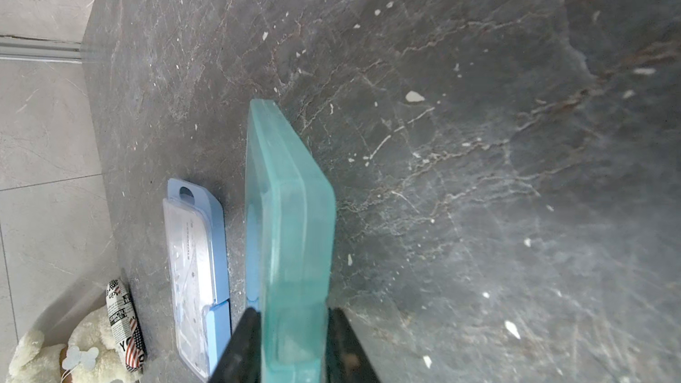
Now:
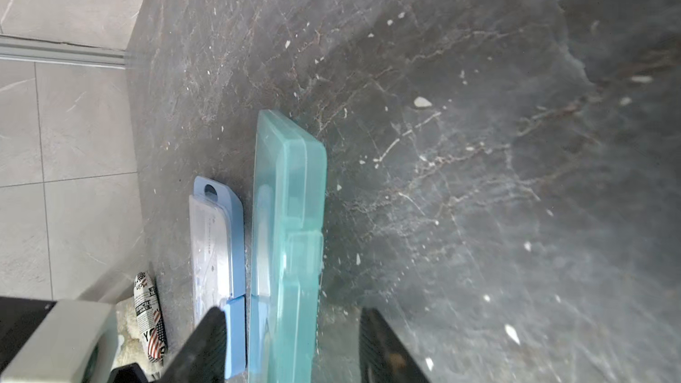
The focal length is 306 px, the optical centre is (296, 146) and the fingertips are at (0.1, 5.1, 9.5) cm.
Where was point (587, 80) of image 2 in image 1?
[588, 72]
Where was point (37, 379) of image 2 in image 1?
out of view
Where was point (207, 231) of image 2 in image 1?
[185, 236]
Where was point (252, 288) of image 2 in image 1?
[238, 292]
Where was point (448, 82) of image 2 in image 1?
[441, 75]
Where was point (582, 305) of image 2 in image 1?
[583, 299]
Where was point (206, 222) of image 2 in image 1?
[183, 227]
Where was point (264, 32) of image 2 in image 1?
[238, 22]
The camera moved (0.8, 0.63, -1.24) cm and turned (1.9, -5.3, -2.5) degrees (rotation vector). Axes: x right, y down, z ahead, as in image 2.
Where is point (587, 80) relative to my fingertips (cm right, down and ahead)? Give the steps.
In image 1: (588, 72)
Lens distortion: small
With the camera's turn undone = (588, 72) rotated by (-1.9, 5.3, 2.5) degrees = (648, 90)
Disparity in x = 648 - 587 = 61 px
Pixels from centre = 648 - 296 = 352 px
Depth = (focal length · move right - pixels from centre · move ahead) / disparity = (306 · 0.8 - 352 · (-1.24)) / 61 = (244.8 - (-436.48)) / 61 = 681.28 / 61 = 11.2 cm
Right of the camera = (x - centre x) · depth / focal length = (587 - 296) · 11.2 / 306 = 10.7 cm
Down from the camera = (y - centre y) · depth / focal length = (80 - 146) · 11.2 / 306 = -2.4 cm
From the fingertips = (right, down, depth) - fingertips = (10.7, -2.4, 11.2) - (0.1, 5.1, 9.5) = (10.6, -7.5, 1.7) cm
Between the fingers? no
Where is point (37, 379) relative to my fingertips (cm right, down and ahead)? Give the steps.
In image 1: out of view, so can't triangulate
Depth ≈ 9.0 cm
Right of the camera ≈ -7.6 cm
Down from the camera ≈ 6.4 cm
From the fingertips = (right, down, depth) - fingertips = (-7.6, 6.4, 9.0) - (0.1, 5.1, 9.5) = (-7.7, 1.3, -0.5) cm
Between the fingers? no
